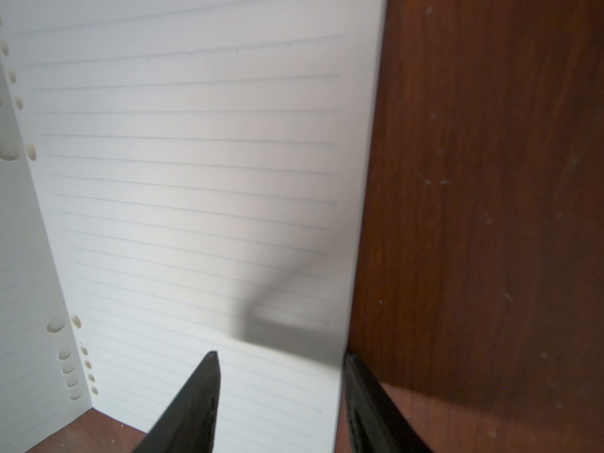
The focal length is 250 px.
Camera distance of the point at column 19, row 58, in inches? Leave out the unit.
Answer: 4
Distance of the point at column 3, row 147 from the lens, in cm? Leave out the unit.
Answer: 10
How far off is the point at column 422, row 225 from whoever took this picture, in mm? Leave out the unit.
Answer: 76
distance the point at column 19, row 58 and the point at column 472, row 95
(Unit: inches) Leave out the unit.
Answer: 6
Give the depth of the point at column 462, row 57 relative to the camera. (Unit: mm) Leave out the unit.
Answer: 63
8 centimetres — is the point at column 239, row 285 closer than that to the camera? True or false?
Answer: False
